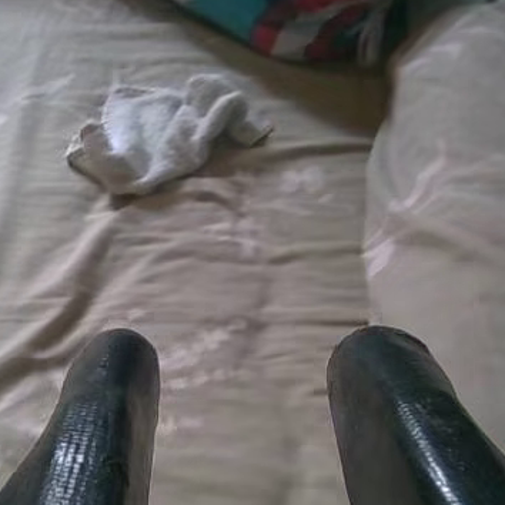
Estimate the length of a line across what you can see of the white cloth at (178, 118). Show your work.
Physical size ≈ 18.1 cm
Edge pixels: (73, 166), (240, 91)
Size in the image = √((240 − 73)² + (166 − 91)²) = 183 px
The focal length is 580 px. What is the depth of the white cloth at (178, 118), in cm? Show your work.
Distance = focal length × physical size / size in the image = 580 × 18.1 / 183 = 57.4 cm
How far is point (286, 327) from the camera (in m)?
0.451
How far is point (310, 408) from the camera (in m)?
0.404
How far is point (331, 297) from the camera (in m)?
0.466
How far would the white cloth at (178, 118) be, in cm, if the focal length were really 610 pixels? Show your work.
Distance = focal length × physical size / size in the image = 610 × 18.1 / 183 = 60.3 cm
